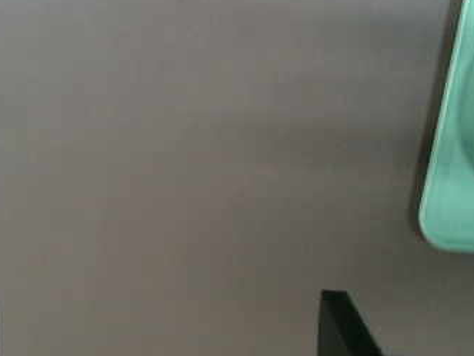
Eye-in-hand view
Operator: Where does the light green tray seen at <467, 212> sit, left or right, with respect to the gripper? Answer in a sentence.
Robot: The side of the gripper that the light green tray seen at <467, 212> is on is the right.
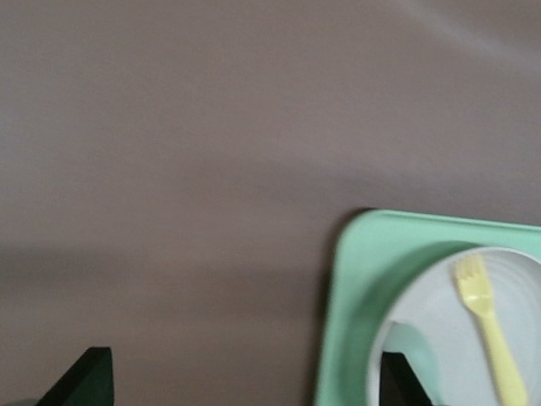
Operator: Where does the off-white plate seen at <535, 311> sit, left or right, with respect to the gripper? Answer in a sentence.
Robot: The side of the gripper that the off-white plate seen at <535, 311> is on is the right.
